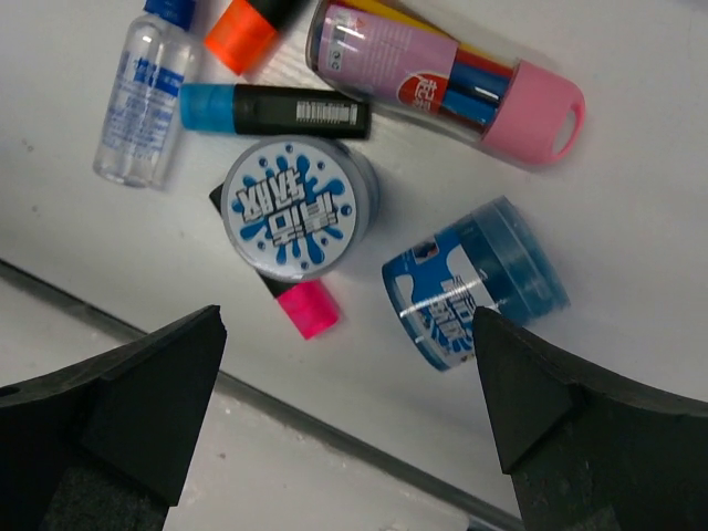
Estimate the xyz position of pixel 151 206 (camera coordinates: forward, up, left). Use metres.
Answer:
(0.270, 0.035, 0.133)

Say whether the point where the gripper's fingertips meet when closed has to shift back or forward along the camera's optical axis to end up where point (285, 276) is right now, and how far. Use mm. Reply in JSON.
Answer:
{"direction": "forward", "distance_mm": 42}

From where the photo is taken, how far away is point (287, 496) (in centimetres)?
30.4

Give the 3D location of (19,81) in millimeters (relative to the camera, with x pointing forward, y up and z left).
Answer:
(263, 111, 211)

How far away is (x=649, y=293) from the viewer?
0.241 metres

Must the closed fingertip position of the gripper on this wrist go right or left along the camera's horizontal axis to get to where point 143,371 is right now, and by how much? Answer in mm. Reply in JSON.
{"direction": "left", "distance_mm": 43}

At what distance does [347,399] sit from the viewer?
28.3 cm

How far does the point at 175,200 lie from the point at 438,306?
177 mm

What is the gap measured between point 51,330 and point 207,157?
0.560 ft

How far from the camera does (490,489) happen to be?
28.5 centimetres

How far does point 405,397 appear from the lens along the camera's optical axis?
10.92 inches

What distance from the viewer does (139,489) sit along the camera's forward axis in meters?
0.095

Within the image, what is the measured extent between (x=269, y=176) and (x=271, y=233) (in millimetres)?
24

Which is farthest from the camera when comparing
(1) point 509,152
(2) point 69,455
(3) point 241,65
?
(3) point 241,65

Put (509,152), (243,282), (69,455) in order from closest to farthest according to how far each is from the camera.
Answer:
(69,455) < (509,152) < (243,282)

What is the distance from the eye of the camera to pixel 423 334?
197 mm

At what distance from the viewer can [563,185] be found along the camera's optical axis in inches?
9.20

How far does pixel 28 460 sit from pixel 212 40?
223 mm

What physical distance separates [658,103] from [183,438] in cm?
25.8

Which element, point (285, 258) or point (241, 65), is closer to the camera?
point (285, 258)

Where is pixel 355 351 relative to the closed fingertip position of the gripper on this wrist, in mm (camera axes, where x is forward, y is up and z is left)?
(125, -37, -1)

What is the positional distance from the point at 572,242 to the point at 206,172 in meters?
0.216

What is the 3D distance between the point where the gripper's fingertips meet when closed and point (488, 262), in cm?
7.4

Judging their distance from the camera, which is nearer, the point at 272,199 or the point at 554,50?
the point at 272,199

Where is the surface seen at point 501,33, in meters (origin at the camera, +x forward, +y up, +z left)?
(0.221, 0.117, -0.071)

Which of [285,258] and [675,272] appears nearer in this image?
[285,258]

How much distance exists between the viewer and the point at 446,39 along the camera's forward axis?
0.191m
